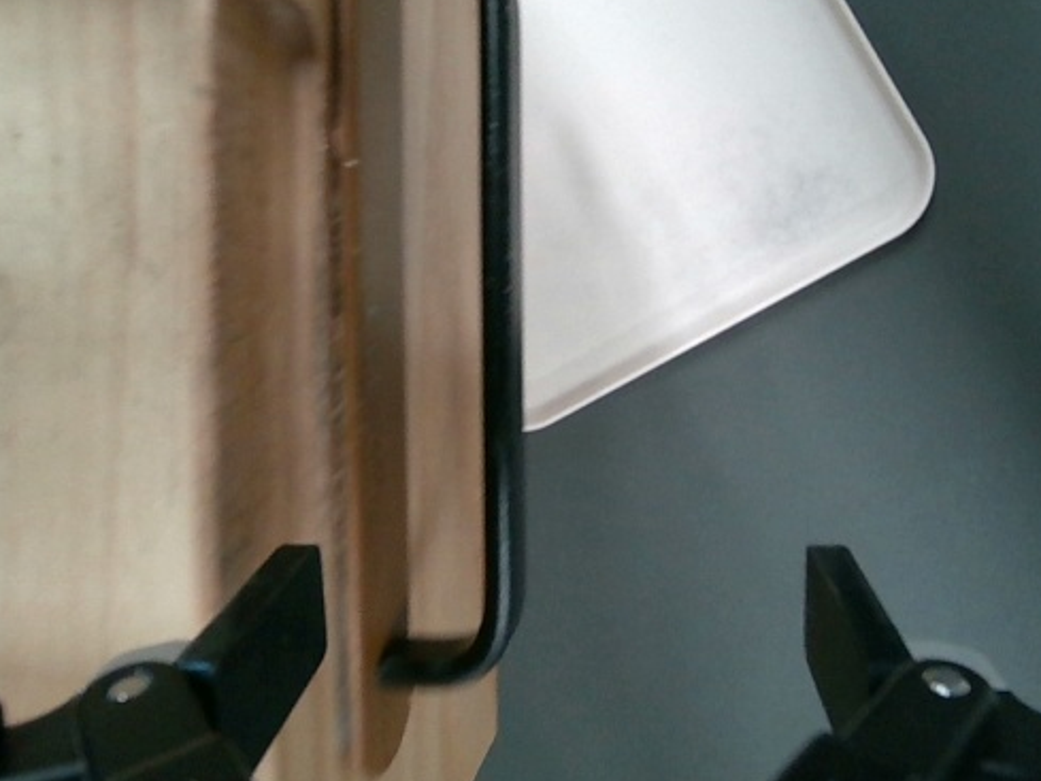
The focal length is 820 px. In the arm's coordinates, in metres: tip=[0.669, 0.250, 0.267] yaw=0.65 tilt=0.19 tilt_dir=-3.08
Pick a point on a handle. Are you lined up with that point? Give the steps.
Handle: at (501, 301)
Going straight down, the gripper lands at: (675, 368)
Offset right in the image: about -0.014 m
Offset up in the image: about 0.049 m
Image right, in the arm's axes = (cos(yaw), sin(yaw)) = (cos(0.65), sin(0.65)) = (0.796, 0.605)
Image up, in the arm's axes = (-sin(yaw), cos(yaw)) = (-0.605, 0.796)
Move = offset right * image right + offset up * image up = -0.014 * (0.796, 0.605) + 0.049 * (-0.605, 0.796) = (-0.041, 0.031) m
Goal = tip + move = (0.669, 0.250) + (-0.041, 0.031) = (0.628, 0.281) m
Distance to move = sqrt((-0.041)^2 + 0.031^2) = 0.051 m
Lined up (within 0.02 m)? 0.051 >= 0.02, so no
